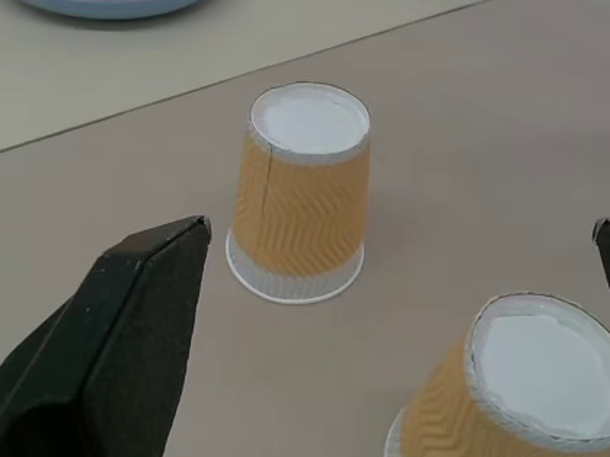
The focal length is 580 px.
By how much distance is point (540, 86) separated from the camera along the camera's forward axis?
1.431 feet

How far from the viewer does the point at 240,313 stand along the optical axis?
0.274 metres

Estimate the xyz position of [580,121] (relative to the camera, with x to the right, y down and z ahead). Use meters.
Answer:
(0.203, -0.079, 0.407)

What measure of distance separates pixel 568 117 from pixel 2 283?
37.6 cm

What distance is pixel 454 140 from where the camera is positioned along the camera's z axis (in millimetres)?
379

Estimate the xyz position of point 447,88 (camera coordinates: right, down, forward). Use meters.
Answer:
(0.107, -0.106, 0.422)

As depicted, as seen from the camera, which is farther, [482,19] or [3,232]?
[482,19]

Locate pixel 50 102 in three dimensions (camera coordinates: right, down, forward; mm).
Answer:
(-158, -79, 368)

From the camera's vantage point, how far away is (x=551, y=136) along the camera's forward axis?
1.288 ft

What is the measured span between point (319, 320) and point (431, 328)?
0.054 metres

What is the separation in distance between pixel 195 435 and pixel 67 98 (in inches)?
9.43

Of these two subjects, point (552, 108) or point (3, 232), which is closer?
point (3, 232)

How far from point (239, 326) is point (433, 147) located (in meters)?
0.181

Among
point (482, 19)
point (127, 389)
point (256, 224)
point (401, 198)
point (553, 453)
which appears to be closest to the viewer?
point (127, 389)

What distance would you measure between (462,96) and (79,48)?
0.275m

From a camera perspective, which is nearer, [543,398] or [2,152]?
[543,398]

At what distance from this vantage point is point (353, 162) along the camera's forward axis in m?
0.242

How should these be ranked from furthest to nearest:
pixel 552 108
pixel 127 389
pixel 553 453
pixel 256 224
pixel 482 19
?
pixel 482 19 > pixel 552 108 > pixel 256 224 > pixel 553 453 > pixel 127 389

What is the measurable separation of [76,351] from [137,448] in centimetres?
1.7

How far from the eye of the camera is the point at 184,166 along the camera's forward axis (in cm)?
33.9

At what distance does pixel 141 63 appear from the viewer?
405mm

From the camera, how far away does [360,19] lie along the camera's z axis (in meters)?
0.481

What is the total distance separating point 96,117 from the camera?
362 millimetres
